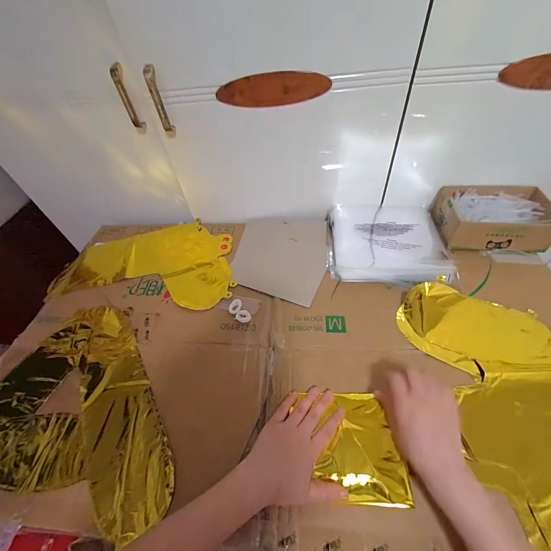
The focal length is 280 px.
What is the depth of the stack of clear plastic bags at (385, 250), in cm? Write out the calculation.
Edges: (329, 265), (455, 265)
True size ≈ 26.5 cm
Apparent size = 455 − 329 = 126 px
Distance = focal length × true size ÷ apparent size = 280 × 26.5 ÷ 126 = 58.9 cm
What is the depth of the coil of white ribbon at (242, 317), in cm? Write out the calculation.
Edges: (234, 317), (251, 317)
True size ≈ 3.0 cm
Apparent size = 251 − 234 = 17 px
Distance = focal length × true size ÷ apparent size = 280 × 3.0 ÷ 17 = 49.4 cm
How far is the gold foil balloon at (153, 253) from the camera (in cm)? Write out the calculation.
Edges: (52, 281), (230, 295)
True size ≈ 39.8 cm
Apparent size = √((230 − 52)² + (295 − 281)²) = 179 px
Distance = focal length × true size ÷ apparent size = 280 × 39.8 ÷ 179 = 62.3 cm
